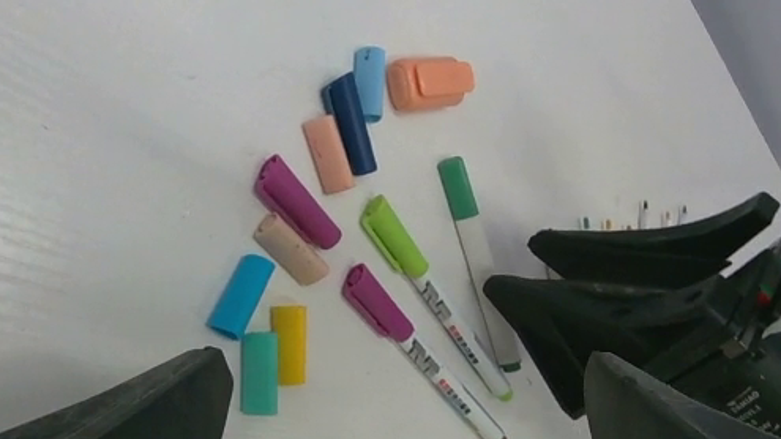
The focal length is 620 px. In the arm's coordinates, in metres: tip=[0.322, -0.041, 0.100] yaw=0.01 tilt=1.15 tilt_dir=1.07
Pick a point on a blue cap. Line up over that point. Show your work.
Blue cap: at (246, 286)
Spot straight below the gripper: (206, 344)
Error right in the picture ≈ 0.010 m
Error up in the picture ≈ 0.021 m
Picture right, in the arm's axes = (cos(yaw), sin(yaw)) = (cos(0.01), sin(0.01)) = (1.000, 0.010)
Picture up, in the arm's axes = (-sin(yaw), cos(yaw)) = (-0.010, 1.000)
Move = error right × picture right + error up × picture up = 0.010 × (1.000, 0.010) + 0.021 × (-0.010, 1.000) = (0.010, 0.021) m
New position = tip + move = (0.322, -0.041) + (0.010, 0.021) = (0.332, -0.020) m
Length of the move = √(0.010² + 0.021²) = 0.023 m
Already lined up (within 0.02 m)? 0.023 ≥ 0.02, so no
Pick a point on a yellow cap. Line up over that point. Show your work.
Yellow cap: at (287, 319)
Spot straight below the gripper: (206, 344)
Error right in the picture ≈ 0.028 m
Error up in the picture ≈ 0.009 m
Picture right, in the arm's axes = (cos(yaw), sin(yaw)) = (cos(0.01), sin(0.01)) = (1.000, 0.010)
Picture up, in the arm's axes = (-sin(yaw), cos(yaw)) = (-0.010, 1.000)
Move = error right × picture right + error up × picture up = 0.028 × (1.000, 0.010) + 0.009 × (-0.010, 1.000) = (0.028, 0.009) m
New position = tip + move = (0.322, -0.041) + (0.028, 0.009) = (0.350, -0.032) m
Length of the move = √(0.028² + 0.009²) = 0.029 m
Already lined up (within 0.02 m)? 0.029 ≥ 0.02, so no
